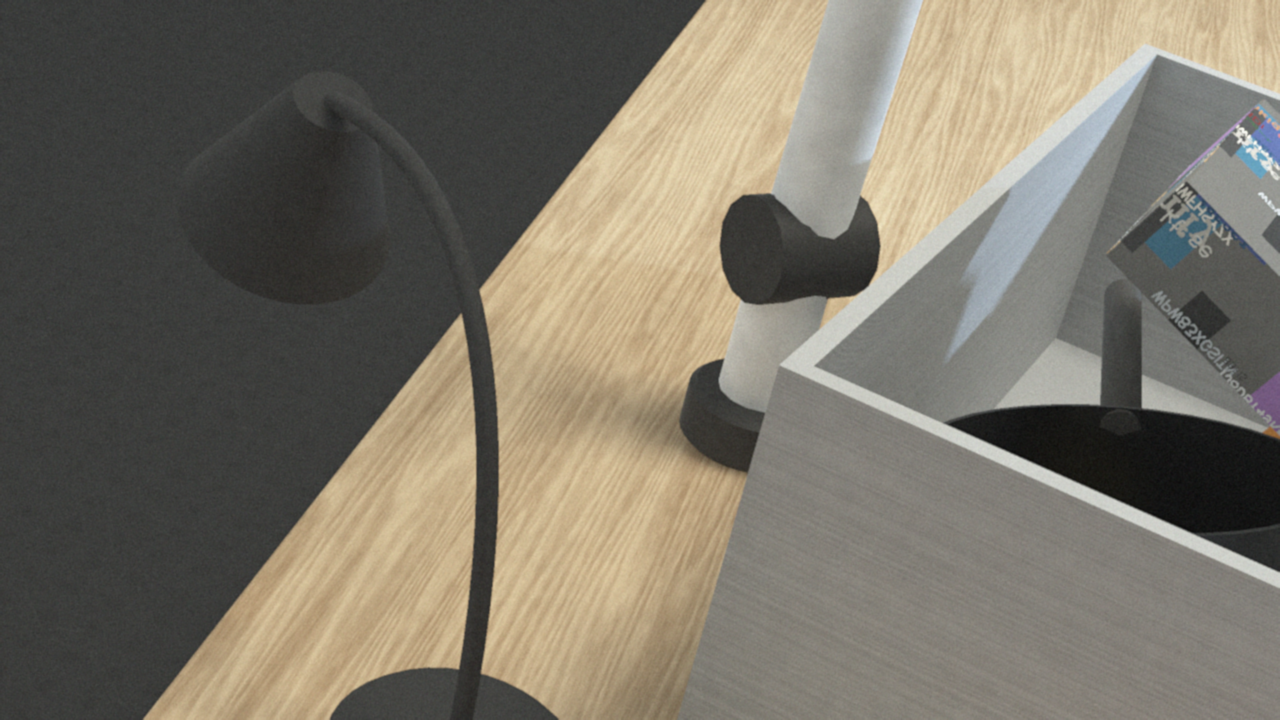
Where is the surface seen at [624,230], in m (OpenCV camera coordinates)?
(-0.011, -0.091, 1.549)

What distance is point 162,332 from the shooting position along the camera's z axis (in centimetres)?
286.9

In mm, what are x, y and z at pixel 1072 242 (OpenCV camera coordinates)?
(283, -77, 1443)

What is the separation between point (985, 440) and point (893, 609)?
190 millimetres

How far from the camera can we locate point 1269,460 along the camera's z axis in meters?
1.111

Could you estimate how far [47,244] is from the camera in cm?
300.1

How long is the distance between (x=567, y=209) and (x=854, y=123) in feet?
1.285

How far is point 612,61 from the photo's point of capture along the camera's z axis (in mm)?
4017

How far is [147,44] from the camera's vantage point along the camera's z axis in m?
3.638

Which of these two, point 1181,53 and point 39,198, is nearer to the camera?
point 1181,53

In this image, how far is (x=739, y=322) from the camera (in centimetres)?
128.9

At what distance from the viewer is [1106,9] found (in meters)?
2.226

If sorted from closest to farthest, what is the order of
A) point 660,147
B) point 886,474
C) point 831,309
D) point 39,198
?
point 886,474, point 831,309, point 660,147, point 39,198

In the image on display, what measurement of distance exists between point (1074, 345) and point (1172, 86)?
0.200 m

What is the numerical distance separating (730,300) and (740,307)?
0.658ft

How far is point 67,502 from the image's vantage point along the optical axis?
8.225 feet

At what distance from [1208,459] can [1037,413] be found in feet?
0.296

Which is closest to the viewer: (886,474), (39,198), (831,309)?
(886,474)

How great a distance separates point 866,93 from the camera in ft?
3.928

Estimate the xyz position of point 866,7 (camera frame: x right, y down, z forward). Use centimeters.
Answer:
(12.0, -18.7, 117.2)

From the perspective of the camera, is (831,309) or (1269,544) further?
(831,309)

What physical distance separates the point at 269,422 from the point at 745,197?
1584 millimetres
